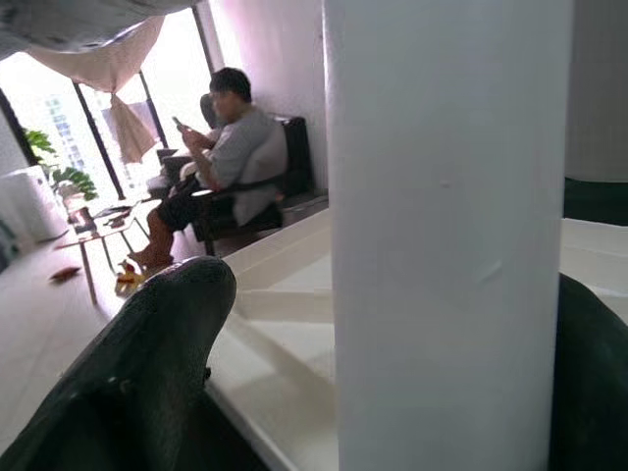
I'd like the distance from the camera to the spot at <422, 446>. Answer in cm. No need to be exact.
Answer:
6 centimeters.
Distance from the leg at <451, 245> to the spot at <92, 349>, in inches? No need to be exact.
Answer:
2 inches.
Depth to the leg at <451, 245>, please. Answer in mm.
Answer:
56 millimeters.
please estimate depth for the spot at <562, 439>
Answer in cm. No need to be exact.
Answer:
6 centimeters.
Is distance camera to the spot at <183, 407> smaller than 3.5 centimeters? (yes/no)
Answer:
No.
